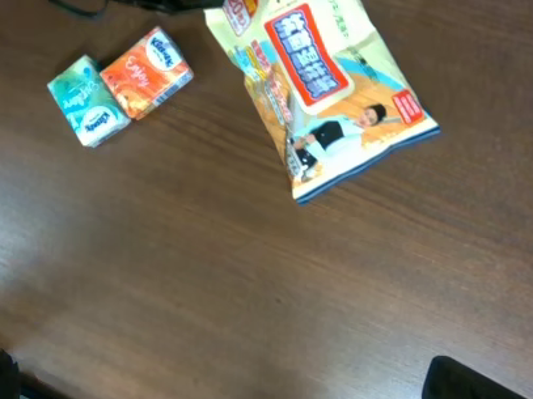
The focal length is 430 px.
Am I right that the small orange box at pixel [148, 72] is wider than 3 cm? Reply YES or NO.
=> YES.
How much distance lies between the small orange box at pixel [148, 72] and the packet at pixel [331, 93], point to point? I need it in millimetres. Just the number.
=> 172
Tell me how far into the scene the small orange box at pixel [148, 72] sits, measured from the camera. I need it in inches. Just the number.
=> 15.9
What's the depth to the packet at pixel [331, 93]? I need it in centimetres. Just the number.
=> 37.3
